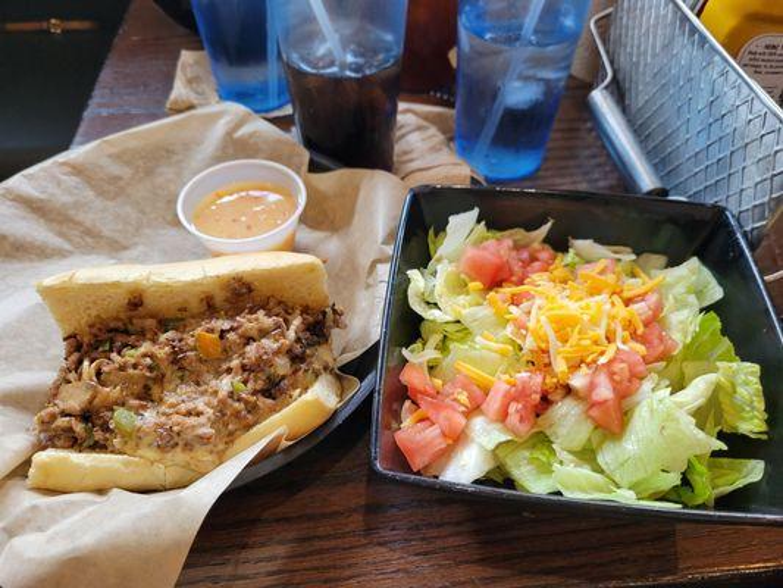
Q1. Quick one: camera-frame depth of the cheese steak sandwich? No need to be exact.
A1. around 47 centimeters

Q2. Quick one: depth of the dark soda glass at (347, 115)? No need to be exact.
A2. around 55 centimeters

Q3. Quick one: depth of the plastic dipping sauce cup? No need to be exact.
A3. around 56 centimeters

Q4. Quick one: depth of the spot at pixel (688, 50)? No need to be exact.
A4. around 51 centimeters

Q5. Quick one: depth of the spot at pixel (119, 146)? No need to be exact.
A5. around 57 centimeters

